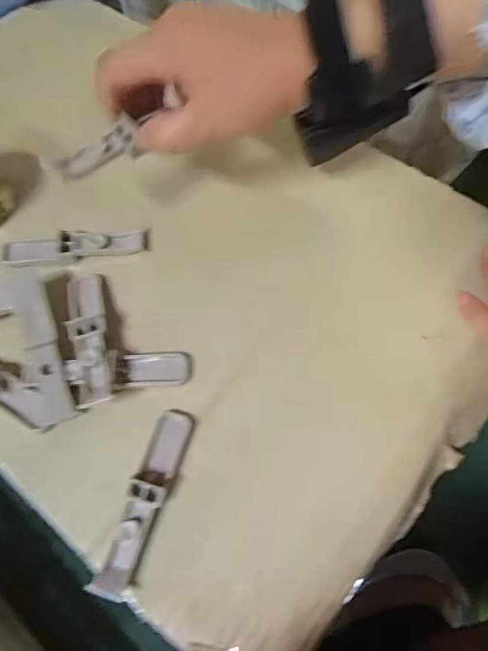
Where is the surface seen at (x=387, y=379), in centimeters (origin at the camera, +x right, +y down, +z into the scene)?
(9.1, 3.4, 29.8)

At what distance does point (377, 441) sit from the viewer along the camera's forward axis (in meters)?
0.283

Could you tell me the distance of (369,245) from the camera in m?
0.334

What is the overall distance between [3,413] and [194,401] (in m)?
0.117

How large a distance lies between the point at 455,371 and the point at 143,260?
22.2cm

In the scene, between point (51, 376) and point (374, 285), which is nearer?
point (51, 376)

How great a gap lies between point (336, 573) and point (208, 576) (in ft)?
0.224

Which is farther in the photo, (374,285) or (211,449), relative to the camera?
(374,285)

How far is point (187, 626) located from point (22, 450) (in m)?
0.136

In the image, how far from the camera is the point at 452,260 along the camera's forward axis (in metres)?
0.326

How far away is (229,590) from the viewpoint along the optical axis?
25.0cm

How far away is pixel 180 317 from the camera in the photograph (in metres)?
0.323

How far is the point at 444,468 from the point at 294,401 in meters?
0.099

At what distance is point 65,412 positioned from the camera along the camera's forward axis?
11.19 inches

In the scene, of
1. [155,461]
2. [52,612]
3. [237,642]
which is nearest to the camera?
[237,642]

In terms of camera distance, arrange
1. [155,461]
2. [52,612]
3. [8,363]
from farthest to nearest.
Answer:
1. [52,612]
2. [8,363]
3. [155,461]

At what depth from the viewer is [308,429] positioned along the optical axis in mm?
289

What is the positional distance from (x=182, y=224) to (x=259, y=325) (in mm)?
98

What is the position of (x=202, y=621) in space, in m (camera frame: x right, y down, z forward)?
(-0.022, 0.154, 0.246)

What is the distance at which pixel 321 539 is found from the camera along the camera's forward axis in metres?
0.257

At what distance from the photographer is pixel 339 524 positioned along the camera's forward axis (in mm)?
261

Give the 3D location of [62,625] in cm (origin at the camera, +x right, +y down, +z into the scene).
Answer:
(-22.1, 36.5, 57.7)
